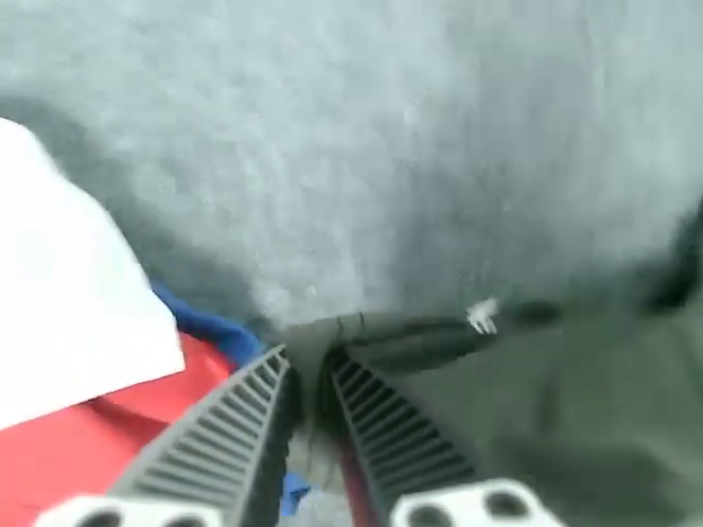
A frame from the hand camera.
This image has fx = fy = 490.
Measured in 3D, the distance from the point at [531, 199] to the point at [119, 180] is 20.1 centimeters.
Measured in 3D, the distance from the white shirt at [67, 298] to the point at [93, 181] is 7.5 centimeters.
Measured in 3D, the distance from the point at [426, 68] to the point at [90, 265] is 17.8 centimeters.
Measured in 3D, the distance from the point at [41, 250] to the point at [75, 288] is 1.9 centimeters.
